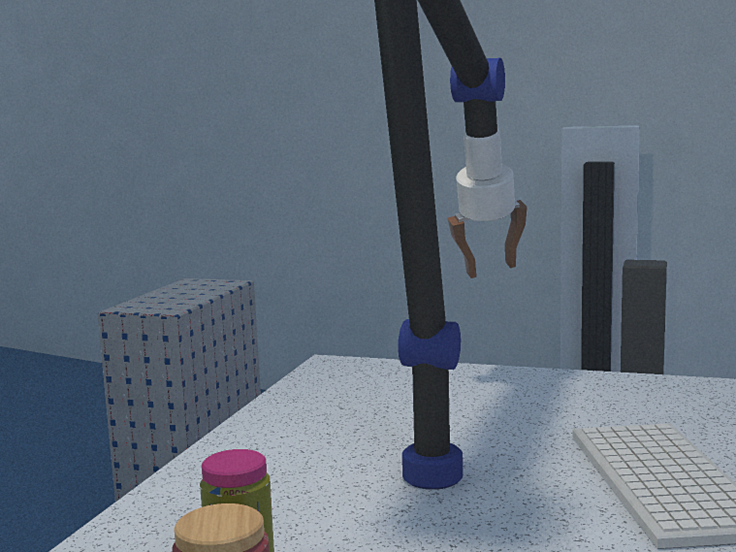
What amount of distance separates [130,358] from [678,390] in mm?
1357

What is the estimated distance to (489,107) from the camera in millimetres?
1179

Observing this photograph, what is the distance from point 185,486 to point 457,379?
516 millimetres

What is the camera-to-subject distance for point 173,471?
1132mm

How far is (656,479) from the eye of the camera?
1019mm

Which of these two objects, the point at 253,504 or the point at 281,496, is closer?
the point at 253,504

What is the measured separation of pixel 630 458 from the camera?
3.543ft

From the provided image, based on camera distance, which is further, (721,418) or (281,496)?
(721,418)

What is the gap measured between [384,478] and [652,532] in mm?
316

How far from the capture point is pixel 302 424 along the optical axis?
1.28 metres

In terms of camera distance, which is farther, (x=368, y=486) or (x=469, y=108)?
(x=469, y=108)

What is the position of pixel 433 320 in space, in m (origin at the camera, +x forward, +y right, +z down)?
(1.021, 0.073, 0.049)

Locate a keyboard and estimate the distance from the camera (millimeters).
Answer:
(671, 486), 1000 millimeters

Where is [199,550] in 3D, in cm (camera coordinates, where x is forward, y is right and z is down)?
(74.7, -13.6, 22.1)

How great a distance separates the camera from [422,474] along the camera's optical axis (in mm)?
1050

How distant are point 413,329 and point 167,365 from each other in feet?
4.28

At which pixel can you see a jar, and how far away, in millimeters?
[221, 540], 747 millimeters

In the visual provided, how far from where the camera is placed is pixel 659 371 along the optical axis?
1.79 m

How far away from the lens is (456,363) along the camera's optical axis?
41.46 inches
